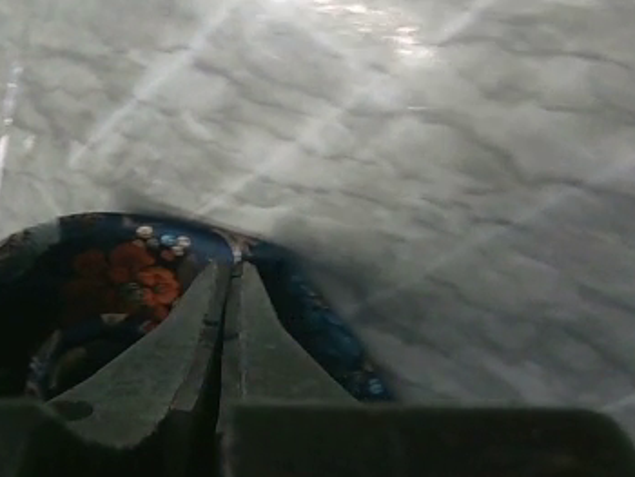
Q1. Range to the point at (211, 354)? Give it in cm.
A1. The point at (211, 354) sits about 9.7 cm away.

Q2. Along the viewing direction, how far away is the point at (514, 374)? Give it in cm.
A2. It's 14.4 cm away.

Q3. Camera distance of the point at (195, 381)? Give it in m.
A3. I'd estimate 0.086 m.

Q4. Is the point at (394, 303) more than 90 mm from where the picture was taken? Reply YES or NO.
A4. YES

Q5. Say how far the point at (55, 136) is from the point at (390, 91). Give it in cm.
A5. Best guess: 8.7 cm.

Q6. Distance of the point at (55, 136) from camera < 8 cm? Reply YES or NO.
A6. NO

